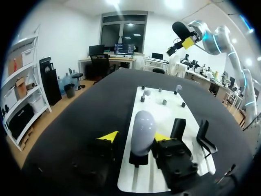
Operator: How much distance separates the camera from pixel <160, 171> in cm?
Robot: 7.7 cm from the camera.
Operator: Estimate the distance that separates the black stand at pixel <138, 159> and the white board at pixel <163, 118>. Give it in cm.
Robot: Straight line: 11.0 cm.
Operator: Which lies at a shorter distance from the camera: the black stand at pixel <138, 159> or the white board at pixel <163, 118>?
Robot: The black stand is nearer the lens.
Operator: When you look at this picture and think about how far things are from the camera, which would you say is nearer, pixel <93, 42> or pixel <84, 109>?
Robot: pixel <84, 109>
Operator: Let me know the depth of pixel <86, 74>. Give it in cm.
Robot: About 254.0 cm.
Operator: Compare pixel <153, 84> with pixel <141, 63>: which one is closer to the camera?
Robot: The closer one is pixel <153, 84>.
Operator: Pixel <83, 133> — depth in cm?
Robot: About 12.7 cm from the camera.
